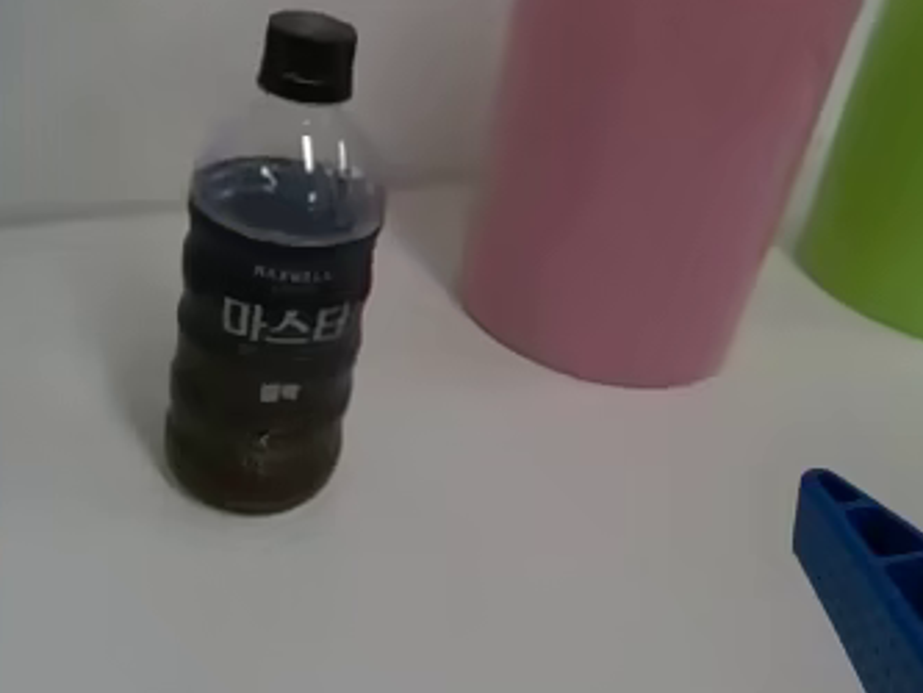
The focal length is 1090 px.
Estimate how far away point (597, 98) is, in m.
0.48
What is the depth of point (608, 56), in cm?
47.0
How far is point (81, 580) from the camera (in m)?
0.37
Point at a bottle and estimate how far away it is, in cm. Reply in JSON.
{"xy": [278, 267], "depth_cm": 35.7}
